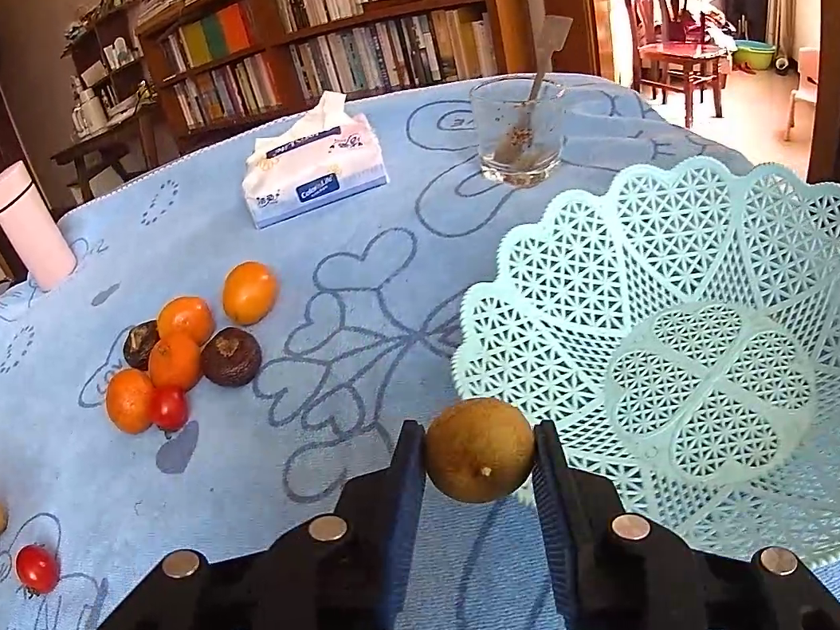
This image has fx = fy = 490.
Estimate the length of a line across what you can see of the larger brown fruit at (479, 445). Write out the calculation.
True span ≈ 2.5 cm
Opposite edges: (479, 398), (479, 502)
Span in pixels = 502 - 398 = 104 px
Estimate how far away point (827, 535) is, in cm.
11.3
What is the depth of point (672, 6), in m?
2.364
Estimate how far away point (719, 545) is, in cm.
13.9
